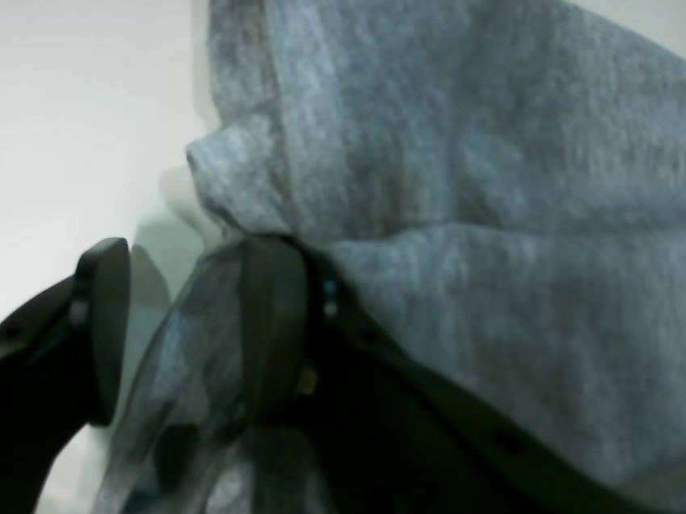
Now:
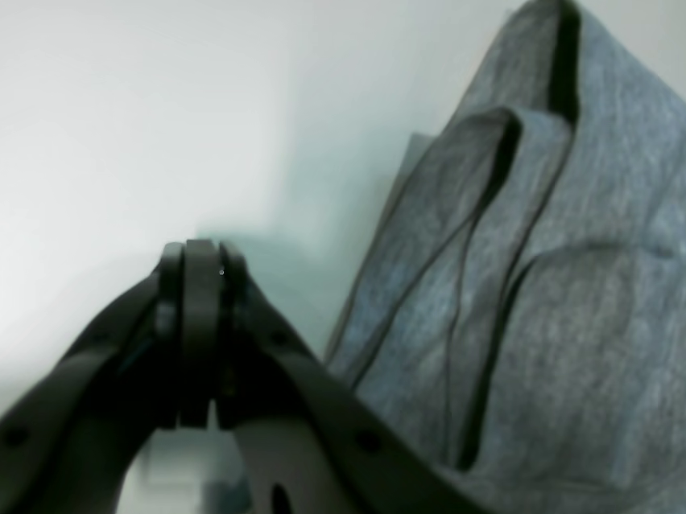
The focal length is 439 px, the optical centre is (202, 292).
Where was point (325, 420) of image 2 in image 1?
on the gripper
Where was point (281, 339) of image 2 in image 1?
on the gripper
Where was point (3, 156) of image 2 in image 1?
out of view
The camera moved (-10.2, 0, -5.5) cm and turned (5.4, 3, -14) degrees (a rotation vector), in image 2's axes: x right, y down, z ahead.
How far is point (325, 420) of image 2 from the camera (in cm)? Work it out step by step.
Match in image 1: it moves with the camera, so can't triangulate
Depth ≈ 6.6 cm
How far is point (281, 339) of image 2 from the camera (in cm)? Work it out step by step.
Match in image 1: it moves with the camera, so can't triangulate
Depth ≈ 9.1 cm
